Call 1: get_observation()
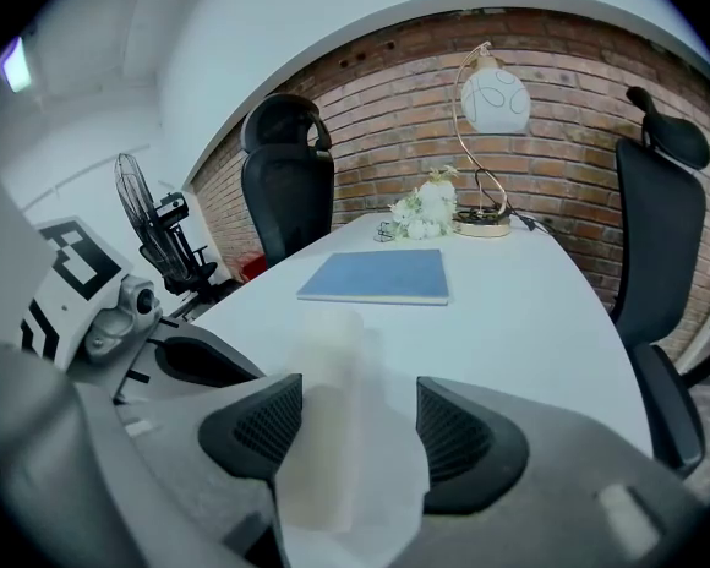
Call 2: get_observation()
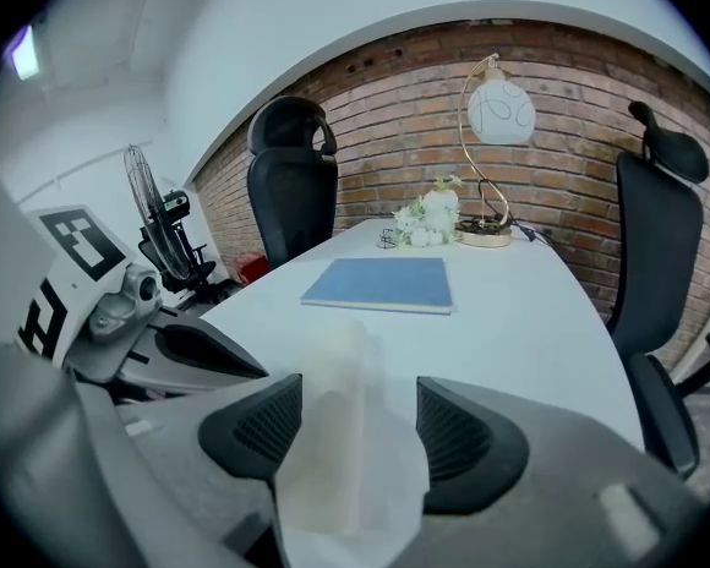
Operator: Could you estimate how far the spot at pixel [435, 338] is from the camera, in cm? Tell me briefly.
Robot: Maybe 18.2 cm.
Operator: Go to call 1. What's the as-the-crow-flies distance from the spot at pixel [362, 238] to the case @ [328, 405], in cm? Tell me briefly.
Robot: Around 40.4 cm, point to point.
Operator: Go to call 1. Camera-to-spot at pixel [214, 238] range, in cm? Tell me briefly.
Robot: Roughly 203.3 cm from the viewpoint.
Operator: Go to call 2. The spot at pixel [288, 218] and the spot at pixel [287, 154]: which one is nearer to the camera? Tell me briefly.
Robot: the spot at pixel [287, 154]
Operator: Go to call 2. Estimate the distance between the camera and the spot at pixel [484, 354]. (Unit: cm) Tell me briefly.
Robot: 15.0 cm, roughly.
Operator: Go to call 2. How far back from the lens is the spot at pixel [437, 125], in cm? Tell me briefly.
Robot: It's roughly 47.3 cm from the lens.
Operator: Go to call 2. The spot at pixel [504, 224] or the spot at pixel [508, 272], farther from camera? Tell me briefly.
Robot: The spot at pixel [504, 224], it's more distant.
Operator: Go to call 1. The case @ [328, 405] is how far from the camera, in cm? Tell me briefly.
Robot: The camera is 13.4 cm from the case @ [328, 405].
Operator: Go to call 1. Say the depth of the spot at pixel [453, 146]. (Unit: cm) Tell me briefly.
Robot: It's about 47.8 cm away.
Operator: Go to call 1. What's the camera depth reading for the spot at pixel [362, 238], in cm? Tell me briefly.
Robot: Roughly 47.1 cm from the viewpoint.
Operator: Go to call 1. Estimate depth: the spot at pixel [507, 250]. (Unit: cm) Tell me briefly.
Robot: 28.2 cm.
